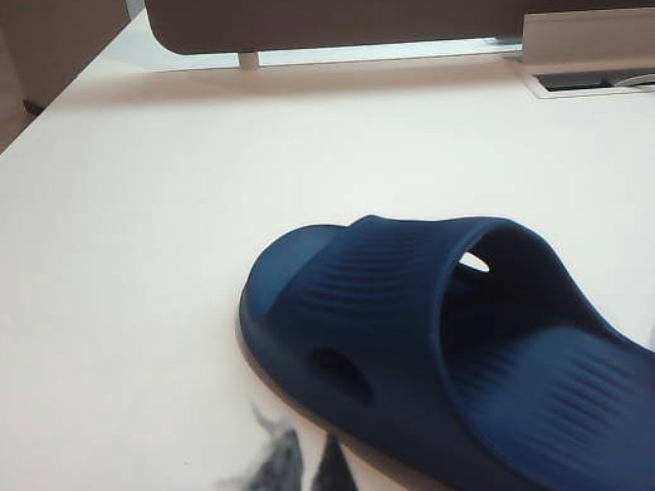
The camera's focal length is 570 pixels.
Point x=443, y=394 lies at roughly 20.3 centimeters from the camera.
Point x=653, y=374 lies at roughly 23.5 centimeters from the camera.
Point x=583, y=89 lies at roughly 56.7 centimeters from the camera.
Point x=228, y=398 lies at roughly 27.6 centimeters from the camera.
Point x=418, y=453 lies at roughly 22.5 centimeters from the camera.
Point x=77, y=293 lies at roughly 34.9 centimeters from the camera.
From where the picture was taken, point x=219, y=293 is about 34.0 centimeters away.
